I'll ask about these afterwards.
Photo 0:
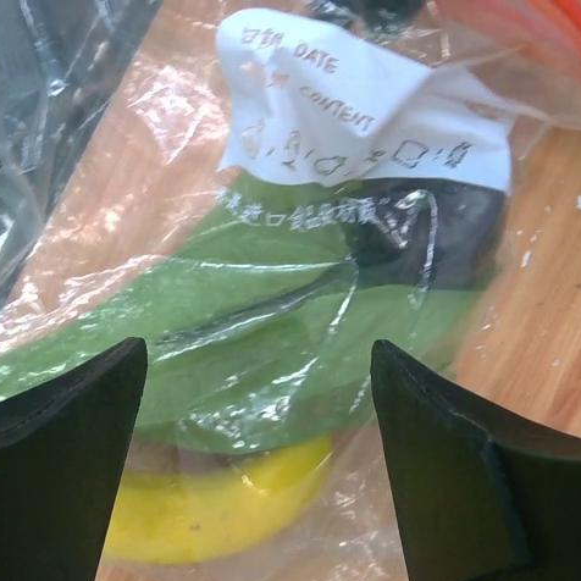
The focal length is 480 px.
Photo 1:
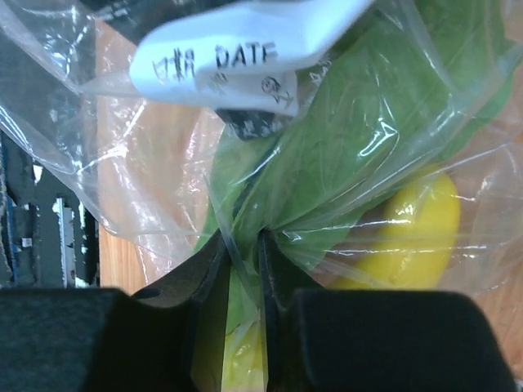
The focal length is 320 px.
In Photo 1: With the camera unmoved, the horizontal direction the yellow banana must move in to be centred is left.
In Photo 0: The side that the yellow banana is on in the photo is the left.
